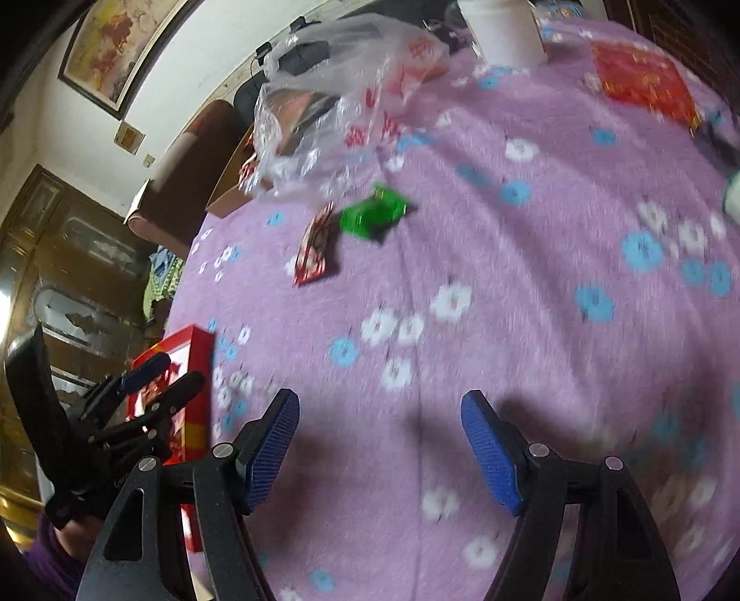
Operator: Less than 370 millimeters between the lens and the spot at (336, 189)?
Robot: yes
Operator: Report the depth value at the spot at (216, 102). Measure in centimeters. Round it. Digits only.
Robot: 118
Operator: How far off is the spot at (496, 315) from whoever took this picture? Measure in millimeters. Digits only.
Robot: 146
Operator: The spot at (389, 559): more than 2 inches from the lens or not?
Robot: yes
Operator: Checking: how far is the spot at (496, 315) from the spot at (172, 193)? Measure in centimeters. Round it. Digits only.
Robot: 150
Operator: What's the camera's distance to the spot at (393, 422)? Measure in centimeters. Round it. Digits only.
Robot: 16
